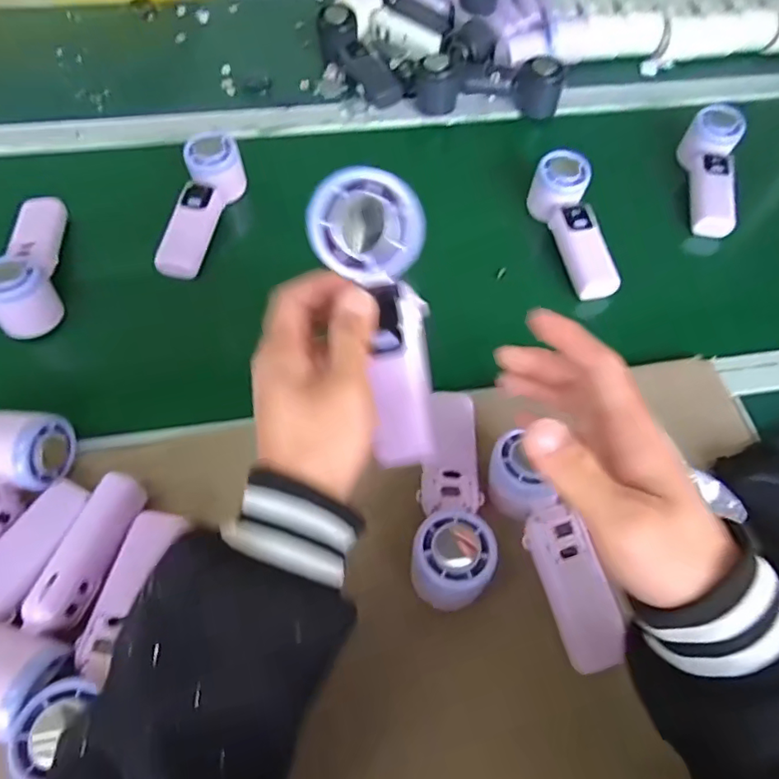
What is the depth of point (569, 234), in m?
0.56
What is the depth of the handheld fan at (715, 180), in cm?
64.5
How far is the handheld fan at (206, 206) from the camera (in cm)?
57.9
